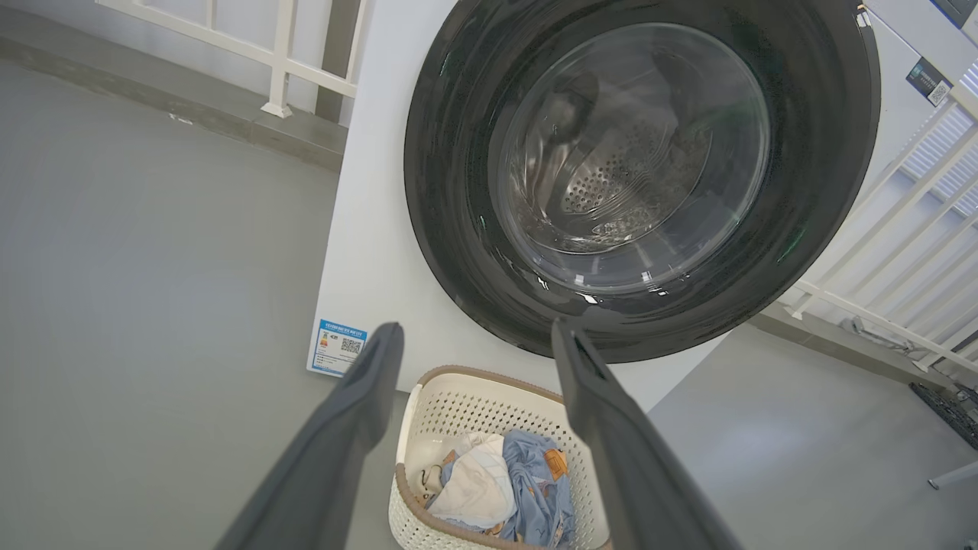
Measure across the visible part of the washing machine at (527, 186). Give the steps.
Actual size ≈ 53.3 cm
Edge pixels: (341, 171), (846, 213)
Size in pixels = sqrt((846 - 341)^2 + (213 - 171)^2) = 507 px
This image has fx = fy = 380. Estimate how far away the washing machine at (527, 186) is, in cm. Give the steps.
Distance = focal length * actual size / size in pixels = 380 * 53.3 / 507 = 39.9 cm
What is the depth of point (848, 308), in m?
1.631
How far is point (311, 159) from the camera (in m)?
1.046
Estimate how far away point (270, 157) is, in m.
1.057
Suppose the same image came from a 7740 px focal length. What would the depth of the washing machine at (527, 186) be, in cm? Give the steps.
Distance = focal length * actual size / size in pixels = 7740 * 53.3 / 507 = 813.7 cm
